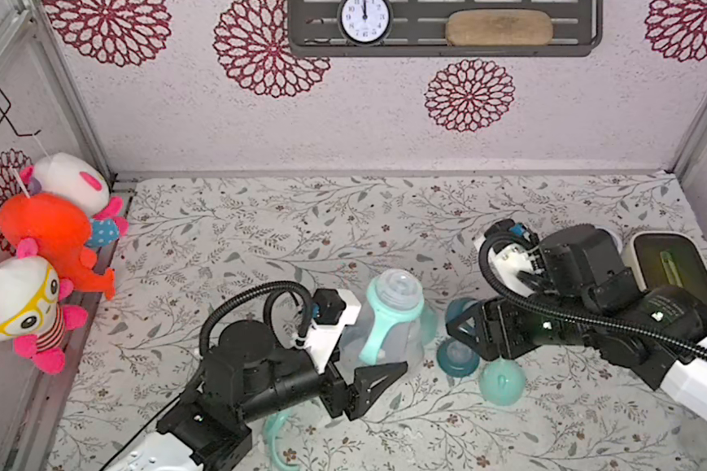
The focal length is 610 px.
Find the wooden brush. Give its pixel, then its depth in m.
(463, 28), 0.922 m
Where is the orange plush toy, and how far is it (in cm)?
(56, 223), 90.8 cm
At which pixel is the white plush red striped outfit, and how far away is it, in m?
(21, 297), 0.823 m
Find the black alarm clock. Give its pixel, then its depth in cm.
(365, 9), 91.2 cm
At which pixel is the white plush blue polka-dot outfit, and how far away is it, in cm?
(69, 178), 95.5 cm
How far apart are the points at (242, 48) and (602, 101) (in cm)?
67.7
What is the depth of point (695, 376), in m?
0.488
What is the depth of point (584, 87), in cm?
113.0
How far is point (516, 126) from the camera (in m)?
1.204
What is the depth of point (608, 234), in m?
0.568
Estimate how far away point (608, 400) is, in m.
0.933
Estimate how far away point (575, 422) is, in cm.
91.3
